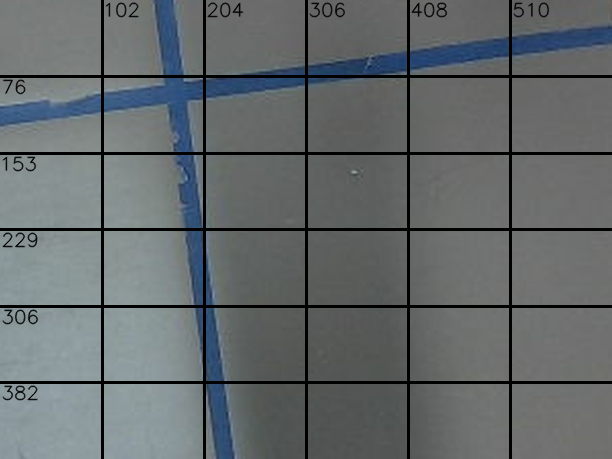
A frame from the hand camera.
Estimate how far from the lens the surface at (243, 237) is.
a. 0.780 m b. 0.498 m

b

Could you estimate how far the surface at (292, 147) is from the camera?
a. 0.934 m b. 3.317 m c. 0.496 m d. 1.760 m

c

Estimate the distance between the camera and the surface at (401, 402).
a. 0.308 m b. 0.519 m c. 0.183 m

b

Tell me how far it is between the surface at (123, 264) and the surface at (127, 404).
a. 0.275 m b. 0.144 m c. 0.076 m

c

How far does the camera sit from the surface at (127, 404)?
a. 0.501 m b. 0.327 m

a

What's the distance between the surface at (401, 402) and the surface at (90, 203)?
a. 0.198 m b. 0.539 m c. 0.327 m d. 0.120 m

a

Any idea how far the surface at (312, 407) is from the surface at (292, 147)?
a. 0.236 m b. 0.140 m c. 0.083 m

b

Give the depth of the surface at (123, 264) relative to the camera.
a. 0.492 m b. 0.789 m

a

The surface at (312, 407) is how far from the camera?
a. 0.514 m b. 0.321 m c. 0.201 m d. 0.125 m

a

